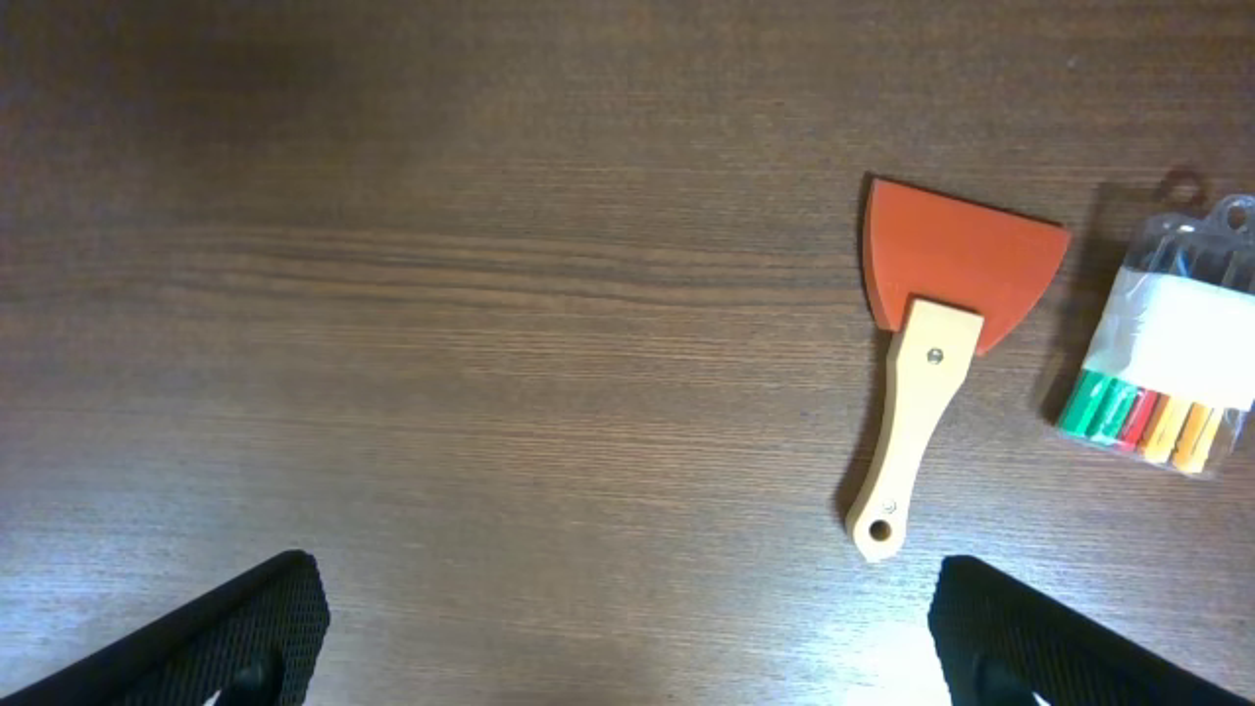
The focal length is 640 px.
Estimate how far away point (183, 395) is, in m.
0.354
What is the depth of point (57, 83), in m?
0.354
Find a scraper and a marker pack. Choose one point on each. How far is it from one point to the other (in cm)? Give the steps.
Scraper: pixel (922, 393), depth ≈ 30.6 cm
Marker pack: pixel (1167, 373), depth ≈ 28.1 cm
Gap in the image plane ≈ 9.9 cm
Depth gap = 30.6 − 28.1 = 2.5 cm
Straight-line distance = √(gap in the image plane² + depth gap²) = √(9.9² + 2.5²) = 10.2 cm
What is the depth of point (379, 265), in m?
0.342
